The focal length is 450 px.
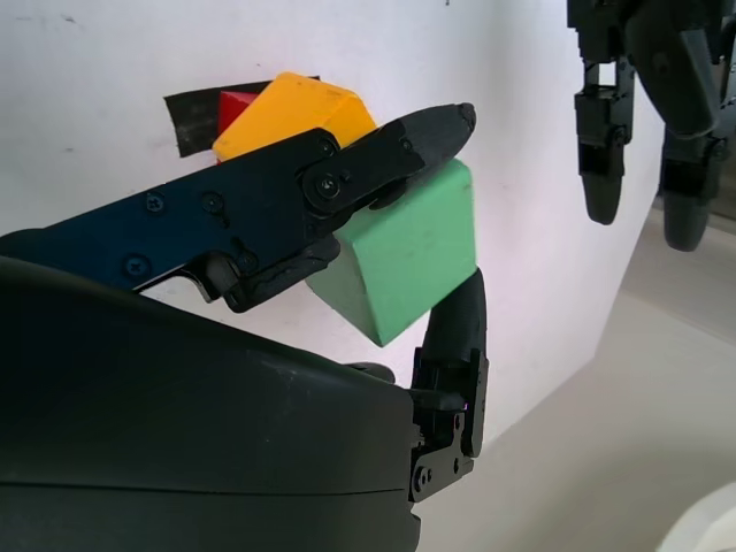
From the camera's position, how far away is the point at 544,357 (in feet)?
2.21

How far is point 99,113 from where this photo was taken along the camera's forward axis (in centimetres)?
19.2

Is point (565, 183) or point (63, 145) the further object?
point (565, 183)

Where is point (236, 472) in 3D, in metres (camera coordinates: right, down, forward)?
(-0.020, 0.027, 0.063)

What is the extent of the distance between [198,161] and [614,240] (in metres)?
0.61

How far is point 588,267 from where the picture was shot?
2.078 ft

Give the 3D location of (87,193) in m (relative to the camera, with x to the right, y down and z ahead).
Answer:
(-0.130, -0.038, 0.202)

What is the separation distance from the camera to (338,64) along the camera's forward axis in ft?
0.84

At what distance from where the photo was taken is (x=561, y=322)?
0.66 m

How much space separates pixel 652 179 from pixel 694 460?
484 mm

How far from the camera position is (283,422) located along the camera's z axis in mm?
69

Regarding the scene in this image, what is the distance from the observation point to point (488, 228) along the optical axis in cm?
42.6

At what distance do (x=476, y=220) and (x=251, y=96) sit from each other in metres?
0.24

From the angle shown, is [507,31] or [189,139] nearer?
[189,139]

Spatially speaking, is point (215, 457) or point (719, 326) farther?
point (719, 326)

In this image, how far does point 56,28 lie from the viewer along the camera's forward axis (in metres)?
0.17

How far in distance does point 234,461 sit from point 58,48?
0.19 metres

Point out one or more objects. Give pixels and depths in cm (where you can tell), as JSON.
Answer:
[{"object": "green block", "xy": [407, 260]}, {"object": "yellow block", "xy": [293, 109], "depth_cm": 16.6}]
